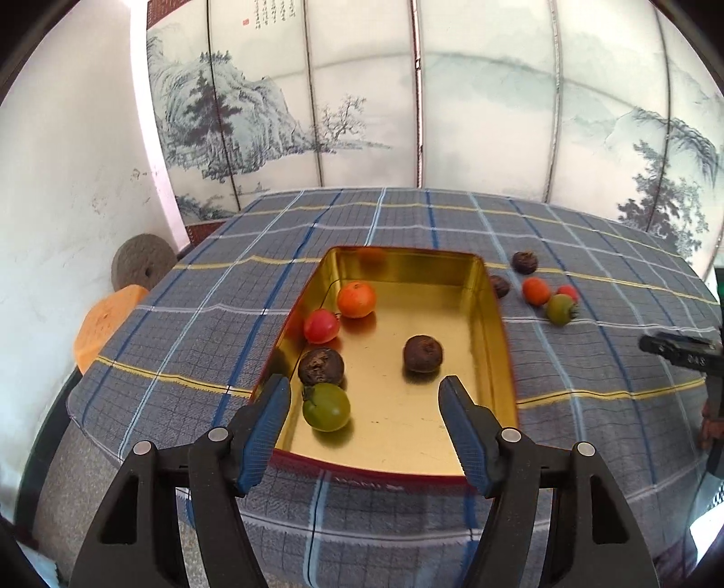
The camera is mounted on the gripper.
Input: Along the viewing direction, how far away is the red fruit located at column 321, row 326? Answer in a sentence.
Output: It's roughly 25.4 cm from the lens.
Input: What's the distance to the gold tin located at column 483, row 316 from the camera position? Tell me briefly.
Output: Looks like 26.3 cm.
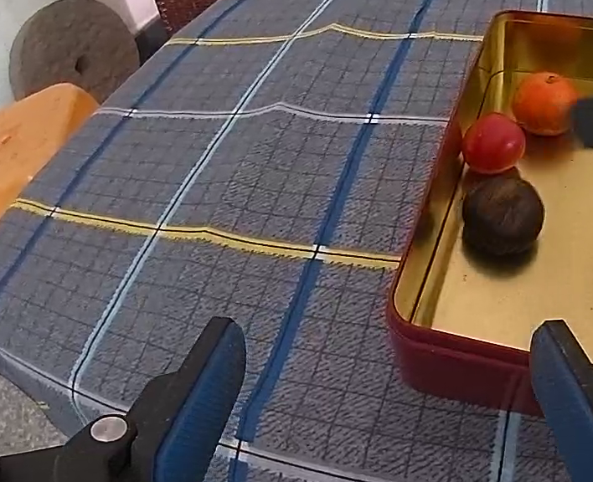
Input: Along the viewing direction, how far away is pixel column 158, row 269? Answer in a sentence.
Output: It's roughly 28.4 cm from the lens.
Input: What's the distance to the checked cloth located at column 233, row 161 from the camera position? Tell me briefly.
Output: Looks like 32.4 cm.
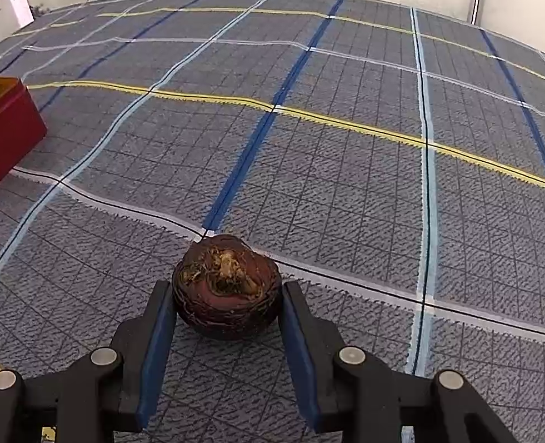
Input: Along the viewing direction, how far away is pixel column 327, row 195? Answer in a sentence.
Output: It's roughly 17.4 cm from the lens.
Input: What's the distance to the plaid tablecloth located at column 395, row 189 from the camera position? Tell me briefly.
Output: Looks like 17.5 cm.
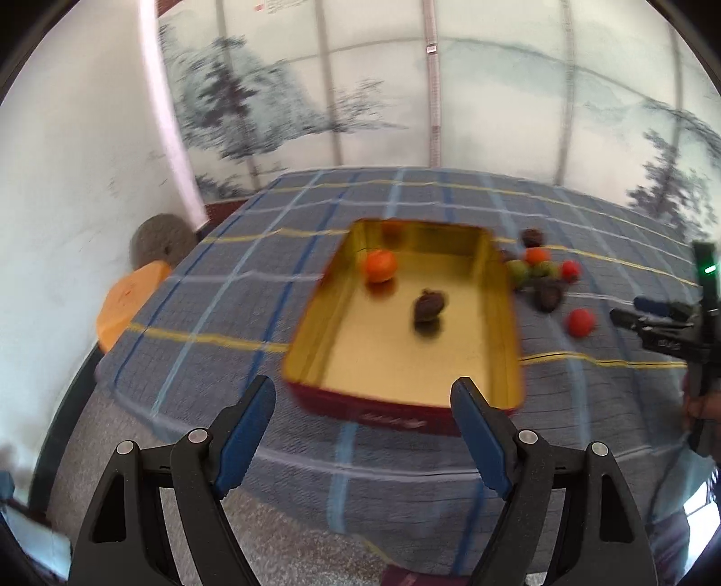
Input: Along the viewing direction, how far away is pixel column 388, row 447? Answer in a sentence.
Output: It's roughly 19.1 cm from the lens.
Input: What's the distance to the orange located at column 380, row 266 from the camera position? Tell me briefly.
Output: Looks like 30.4 cm.
